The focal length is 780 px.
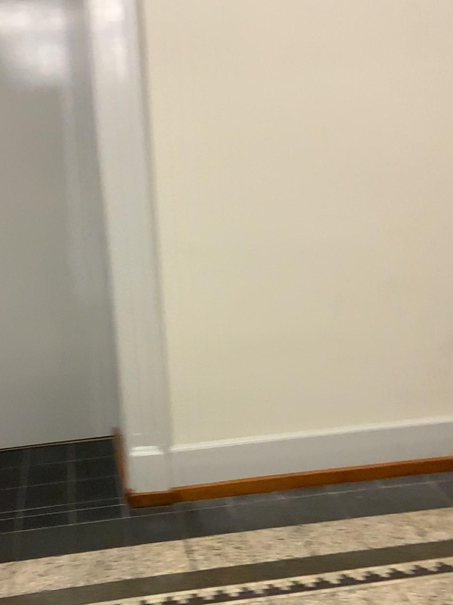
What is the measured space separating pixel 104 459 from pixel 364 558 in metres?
1.33

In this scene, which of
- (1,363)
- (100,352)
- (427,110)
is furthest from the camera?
(1,363)

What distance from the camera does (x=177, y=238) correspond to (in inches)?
112

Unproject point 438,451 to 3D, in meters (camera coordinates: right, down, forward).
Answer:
(0.86, 0.61, 3.22)

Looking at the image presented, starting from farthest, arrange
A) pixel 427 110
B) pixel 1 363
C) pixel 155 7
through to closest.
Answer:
pixel 1 363 → pixel 427 110 → pixel 155 7

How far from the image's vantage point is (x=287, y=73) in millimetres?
2769

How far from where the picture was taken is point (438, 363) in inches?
124

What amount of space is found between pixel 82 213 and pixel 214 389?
949 mm

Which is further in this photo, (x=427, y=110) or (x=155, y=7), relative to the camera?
(x=427, y=110)

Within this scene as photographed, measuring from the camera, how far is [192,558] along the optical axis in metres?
2.63

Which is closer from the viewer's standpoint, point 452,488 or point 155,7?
point 155,7

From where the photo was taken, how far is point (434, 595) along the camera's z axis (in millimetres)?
2424

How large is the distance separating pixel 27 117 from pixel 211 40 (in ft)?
3.16

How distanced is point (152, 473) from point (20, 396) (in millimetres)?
877

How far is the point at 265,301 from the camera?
2.96 m

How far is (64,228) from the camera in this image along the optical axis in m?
3.36

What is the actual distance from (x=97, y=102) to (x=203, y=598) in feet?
5.43

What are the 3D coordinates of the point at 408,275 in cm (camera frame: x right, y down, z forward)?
(70, -10, 305)

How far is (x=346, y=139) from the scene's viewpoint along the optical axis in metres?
2.87

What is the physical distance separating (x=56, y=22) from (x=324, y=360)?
1752 millimetres

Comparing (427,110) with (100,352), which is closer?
(427,110)

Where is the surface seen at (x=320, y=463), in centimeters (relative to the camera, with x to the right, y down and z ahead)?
(38, 65, 314)

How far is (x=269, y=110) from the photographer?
2.79m
